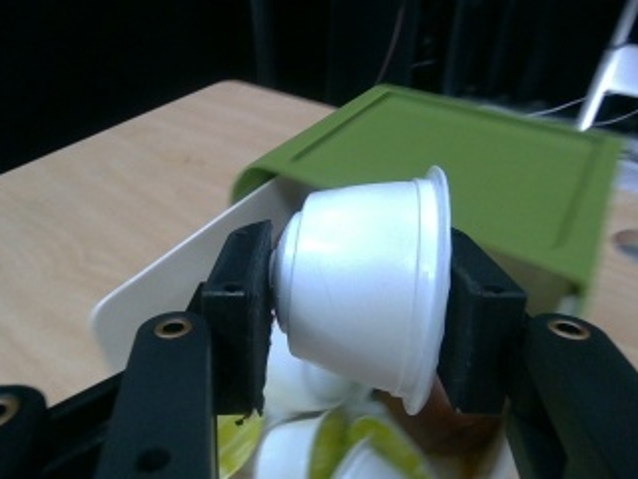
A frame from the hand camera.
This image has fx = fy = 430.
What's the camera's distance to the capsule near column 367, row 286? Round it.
8 cm.
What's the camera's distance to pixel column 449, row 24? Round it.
166 cm.
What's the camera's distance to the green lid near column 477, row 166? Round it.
21 cm.
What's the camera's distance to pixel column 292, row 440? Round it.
18 cm.
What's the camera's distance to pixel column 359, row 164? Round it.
21 cm.
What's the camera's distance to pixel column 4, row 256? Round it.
34 cm.
